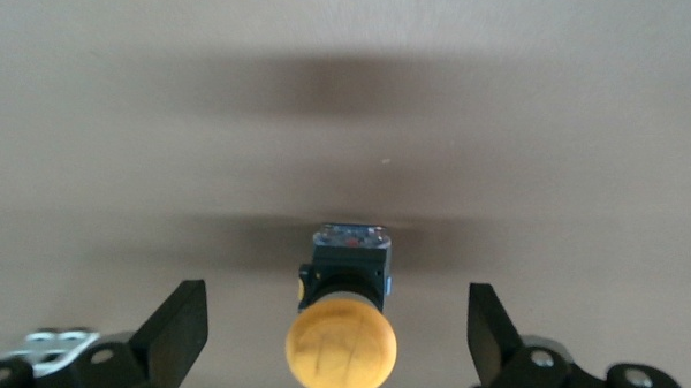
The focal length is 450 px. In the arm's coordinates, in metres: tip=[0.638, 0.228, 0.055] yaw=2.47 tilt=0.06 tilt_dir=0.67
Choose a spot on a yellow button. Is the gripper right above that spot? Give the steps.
Yellow button: at (340, 344)
Where the gripper would land: (342, 295)
Gap right in the image ≈ 0.001 m
Gap up in the image ≈ -0.007 m
Image right, in the arm's axes = (cos(yaw), sin(yaw)) = (cos(2.47), sin(2.47)) = (-0.783, 0.622)
Image up, in the arm's axes = (-sin(yaw), cos(yaw)) = (-0.622, -0.783)
Move = gap right × image right + gap up × image up = 0.001 × (-0.783, 0.622) + (-0.007) × (-0.622, -0.783) = (0.004, 0.006) m
Goal = tip + move = (0.638, 0.228) + (0.004, 0.006) = (0.642, 0.234) m
Distance to move = √(0.004² + 0.006²) = 0.007 m
Lined up (within 0.02 m)? 0.007 < 0.02, so yes
